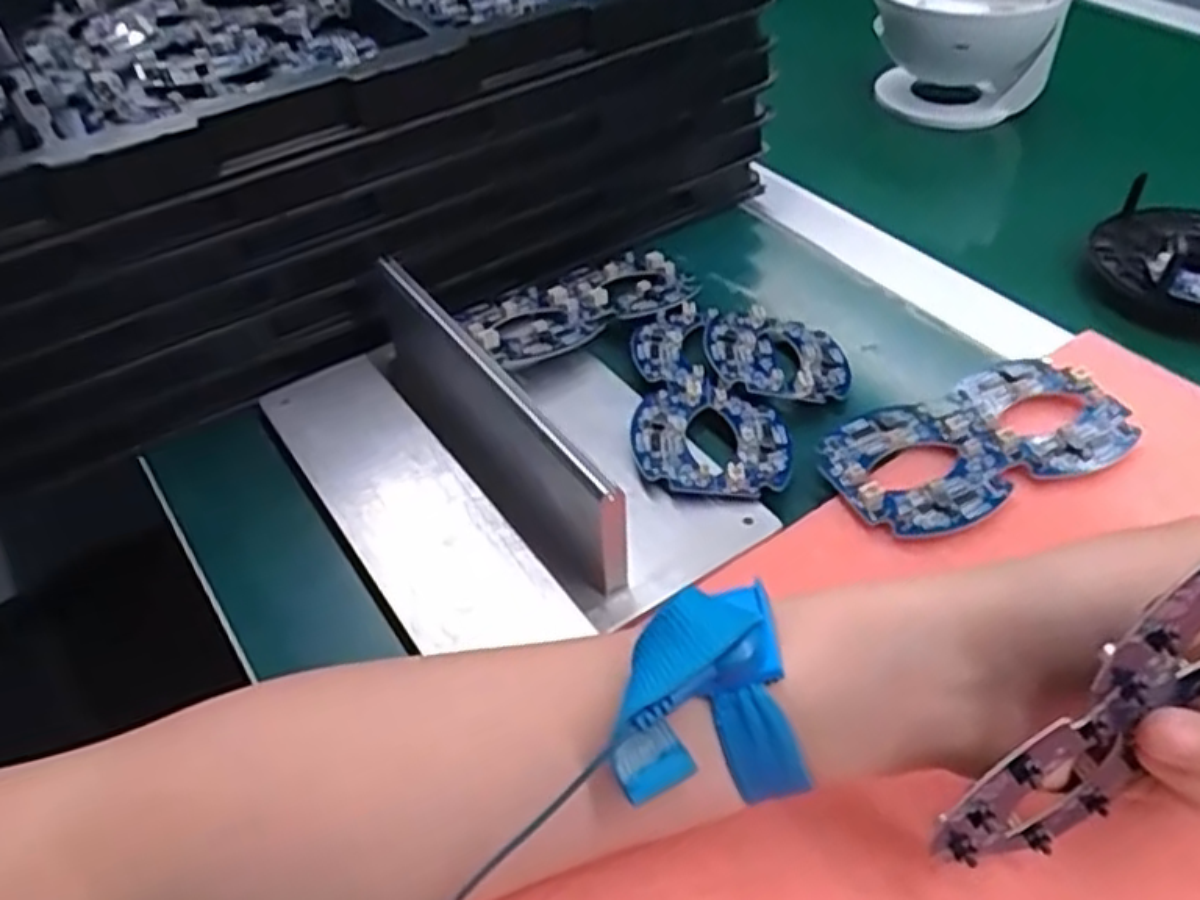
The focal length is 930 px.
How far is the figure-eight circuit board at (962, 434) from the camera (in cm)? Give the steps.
Edges: (842, 497), (1113, 396)
True span ~ 11.7 cm
Span in the image = sqrt((1113 - 842)**2 + (497 - 396)**2) = 289 px
Depth = focal length * true span / span in the image = 930 * 11.7 / 289 = 37.7 cm
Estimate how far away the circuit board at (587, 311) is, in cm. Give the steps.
Edges: (479, 344), (678, 269)
True span ~ 10.4 cm
Span in the image = sqrt((678 - 479)**2 + (344 - 269)**2) = 213 px
Depth = focal length * true span / span in the image = 930 * 10.4 / 213 = 45.4 cm
